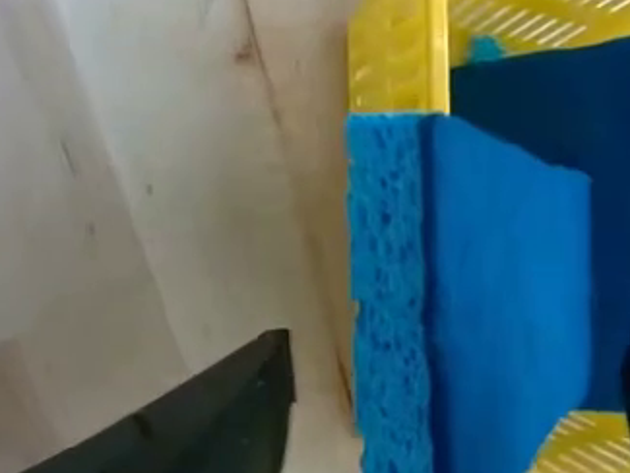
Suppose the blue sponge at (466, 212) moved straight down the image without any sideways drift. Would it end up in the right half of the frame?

yes

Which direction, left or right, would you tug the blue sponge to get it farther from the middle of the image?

right

